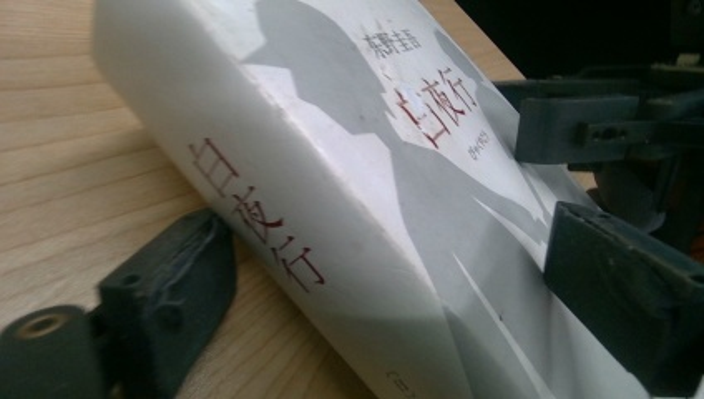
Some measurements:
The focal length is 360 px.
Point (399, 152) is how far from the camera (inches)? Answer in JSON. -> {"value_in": 3}
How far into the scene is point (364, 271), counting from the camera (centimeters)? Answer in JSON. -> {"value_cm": 7}
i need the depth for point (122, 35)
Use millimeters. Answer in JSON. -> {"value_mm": 65}
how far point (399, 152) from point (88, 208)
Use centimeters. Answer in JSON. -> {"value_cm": 8}
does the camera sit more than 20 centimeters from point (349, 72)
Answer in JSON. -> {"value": false}
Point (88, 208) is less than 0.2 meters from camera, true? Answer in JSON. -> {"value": true}
